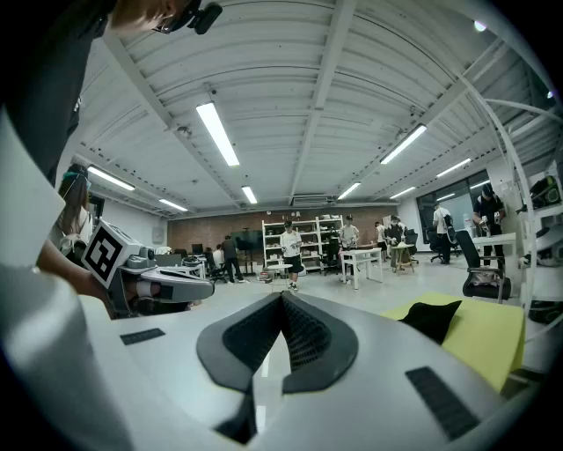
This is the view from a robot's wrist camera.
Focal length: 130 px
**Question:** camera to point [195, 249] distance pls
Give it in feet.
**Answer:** around 14.9 feet

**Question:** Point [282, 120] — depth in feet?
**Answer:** around 5.6 feet

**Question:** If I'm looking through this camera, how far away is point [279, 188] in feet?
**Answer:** around 13.8 feet

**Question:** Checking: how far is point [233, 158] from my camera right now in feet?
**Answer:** around 6.1 feet

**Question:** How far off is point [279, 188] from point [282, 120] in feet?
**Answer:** around 8.3 feet

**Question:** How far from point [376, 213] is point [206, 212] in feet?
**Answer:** around 22.8 feet

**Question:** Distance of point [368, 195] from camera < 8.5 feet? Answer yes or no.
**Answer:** no

